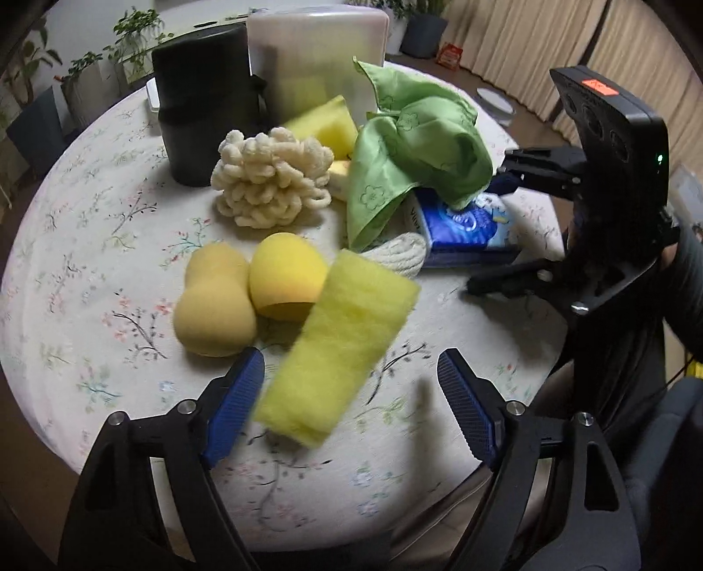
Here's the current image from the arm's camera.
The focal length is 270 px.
In the comparison between the surface at x=369, y=364 and the surface at x=471, y=360, the closer to the camera is the surface at x=369, y=364.
The surface at x=369, y=503 is at a depth of 9.5 cm.
The range from the camera to the surface at x=452, y=437 is 11.3 cm.
Between the surface at x=263, y=175 and the surface at x=170, y=475, the one that lies farther from the camera is the surface at x=263, y=175.
From the lens, the surface at x=440, y=171 is about 14.4 cm away.
Straight-line distance, the surface at x=471, y=360 to the surface at x=263, y=175: 15.1 cm.
